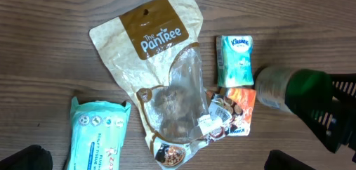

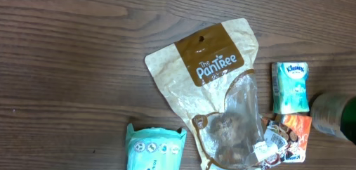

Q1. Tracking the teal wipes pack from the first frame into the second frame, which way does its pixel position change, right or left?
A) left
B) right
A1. B) right

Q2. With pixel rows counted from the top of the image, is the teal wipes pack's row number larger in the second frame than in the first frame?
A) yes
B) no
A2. A) yes

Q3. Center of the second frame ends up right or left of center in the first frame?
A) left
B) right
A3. A) left

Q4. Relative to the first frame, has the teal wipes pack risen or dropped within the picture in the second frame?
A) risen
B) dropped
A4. B) dropped

